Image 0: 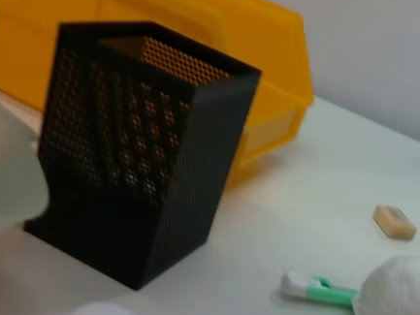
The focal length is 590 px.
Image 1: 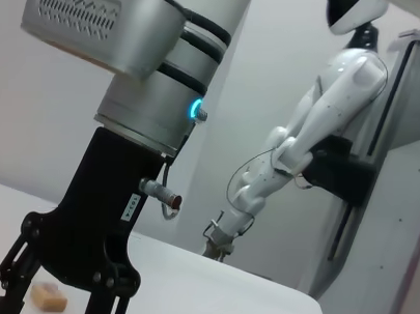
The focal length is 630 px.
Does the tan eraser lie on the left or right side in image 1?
left
